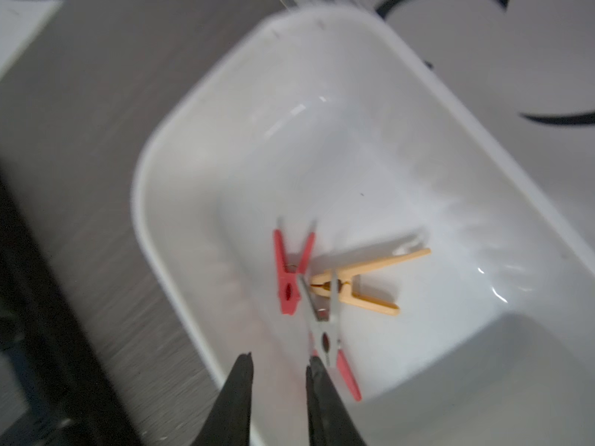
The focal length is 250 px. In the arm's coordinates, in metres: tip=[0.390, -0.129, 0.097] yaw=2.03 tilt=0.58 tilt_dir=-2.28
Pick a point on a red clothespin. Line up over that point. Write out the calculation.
Red clothespin: pixel (288, 277)
Spot straight below the gripper: (315, 316)
Gap right in the image ≈ -0.019 m
Gap up in the image ≈ 0.022 m
Image right, in the arm's axes = (cos(yaw), sin(yaw)) = (cos(2.03), sin(2.03)) = (-0.443, 0.896)
Image up, in the arm's axes = (-sin(yaw), cos(yaw)) = (-0.896, -0.443)
Move = gap right * image right + gap up * image up = -0.019 * (-0.443, 0.896) + 0.022 * (-0.896, -0.443) = (-0.011, -0.027) m
Target = tip + move = (0.390, -0.129) + (-0.011, -0.027) = (0.379, -0.156) m
Length of the move = sqrt((-0.011)^2 + (-0.027)^2) = 0.029 m
Already lined up (within 0.02 m)? 0.029 >= 0.02, so no
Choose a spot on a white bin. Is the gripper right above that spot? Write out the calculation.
White bin: pixel (137, 201)
Spot straight below the gripper: (315, 316)
Gap right in the image ≈ -0.095 m
Gap up in the image ≈ 0.067 m
Image right, in the arm's axes = (cos(yaw), sin(yaw)) = (cos(2.03), sin(2.03)) = (-0.443, 0.896)
Image up, in the arm's axes = (-sin(yaw), cos(yaw)) = (-0.896, -0.443)
Move = gap right * image right + gap up * image up = -0.095 * (-0.443, 0.896) + 0.067 * (-0.896, -0.443) = (-0.018, -0.115) m
Target = tip + move = (0.390, -0.129) + (-0.018, -0.115) = (0.372, -0.244) m
Length of the move = sqrt((-0.018)^2 + (-0.115)^2) = 0.116 m
Lined up (within 0.02 m)? 0.116 >= 0.02, so no
